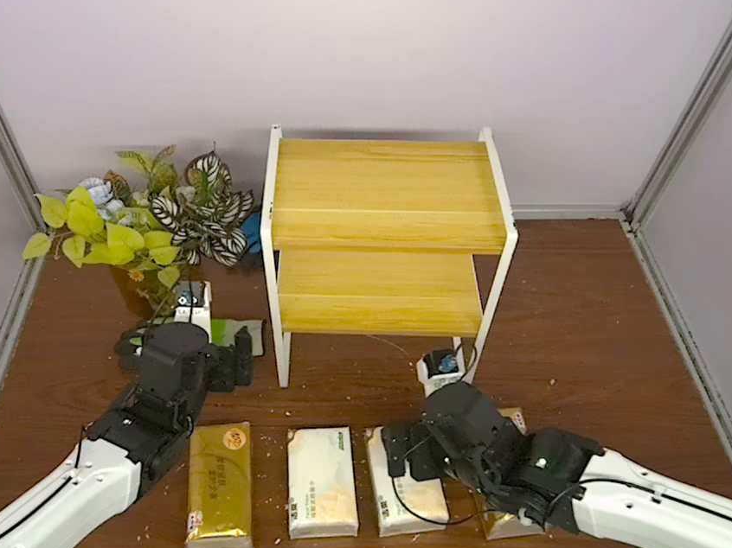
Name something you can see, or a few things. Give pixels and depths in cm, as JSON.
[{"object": "artificial green leafy plant", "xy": [152, 213], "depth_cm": 84.9}]
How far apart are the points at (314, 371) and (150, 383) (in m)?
0.42
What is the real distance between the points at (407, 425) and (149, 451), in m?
0.30
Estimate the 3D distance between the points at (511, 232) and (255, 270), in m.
0.54
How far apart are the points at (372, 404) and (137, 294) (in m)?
0.42
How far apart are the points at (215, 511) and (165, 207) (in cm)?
41.2
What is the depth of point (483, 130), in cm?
84.1
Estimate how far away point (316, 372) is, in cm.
101.3
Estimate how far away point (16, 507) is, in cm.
50.3
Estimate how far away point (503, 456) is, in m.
0.61
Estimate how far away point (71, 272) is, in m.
1.16
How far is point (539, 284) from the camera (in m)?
1.13
